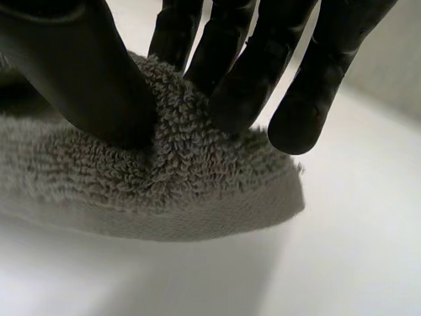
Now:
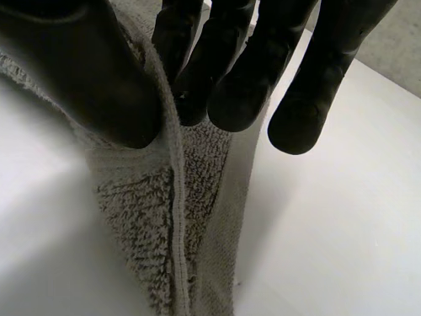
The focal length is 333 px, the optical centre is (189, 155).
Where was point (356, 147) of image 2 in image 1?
[309, 173]
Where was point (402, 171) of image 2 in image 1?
[357, 193]
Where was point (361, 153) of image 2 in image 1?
[314, 180]
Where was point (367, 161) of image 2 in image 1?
[320, 187]
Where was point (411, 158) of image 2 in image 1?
[367, 176]
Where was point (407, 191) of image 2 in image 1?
[361, 215]
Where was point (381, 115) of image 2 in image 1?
[336, 133]
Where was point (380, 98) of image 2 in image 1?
[336, 113]
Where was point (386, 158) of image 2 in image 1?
[341, 180]
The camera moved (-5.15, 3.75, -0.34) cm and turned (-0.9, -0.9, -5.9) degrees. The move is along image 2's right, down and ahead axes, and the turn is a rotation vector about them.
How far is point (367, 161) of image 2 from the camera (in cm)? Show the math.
Same point in image 1: (320, 187)
Lens distortion: small
With the camera's turn undone = (320, 187) rotated by (0.9, 0.9, 5.9) degrees = (322, 196)
Disparity in x = 322 − 367 = -45 px
Pixels from centre = 322 − 189 = 133 px
Depth = (focal length × move right − pixels from centre × move ahead) ÷ disparity = (333 × (-5.15) − 133 × (-0.34)) ÷ (-45) = (-1714.95 − (-45.22)) ÷ (-45) = -1669.73 ÷ (-45) = 37.1 cm
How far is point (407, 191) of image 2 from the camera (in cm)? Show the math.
Same point in image 1: (361, 215)
Lens distortion: small
With the camera's turn undone = (361, 215) rotated by (0.9, 0.9, 5.9) degrees = (360, 228)
Disparity in x = 360 − 407 = -47 px
Pixels from centre = 360 − 189 = 171 px
Depth = (focal length × move right − pixels from centre × move ahead) ÷ disparity = (333 × (-5.15) − 171 × (-0.34)) ÷ (-47) = (-1714.95 − (-58.14)) ÷ (-47) = -1656.81 ÷ (-47) = 35.3 cm
